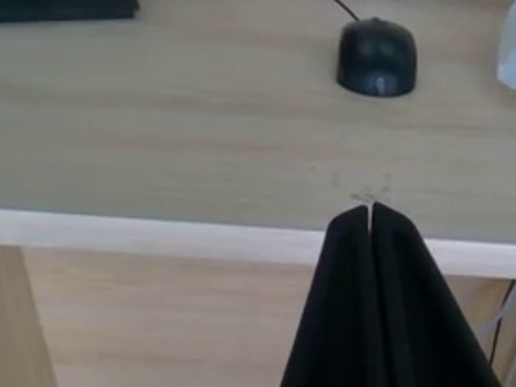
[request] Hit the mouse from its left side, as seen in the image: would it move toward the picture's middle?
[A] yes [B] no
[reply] B
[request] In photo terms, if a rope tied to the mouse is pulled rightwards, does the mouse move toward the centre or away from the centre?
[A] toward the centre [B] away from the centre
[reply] B
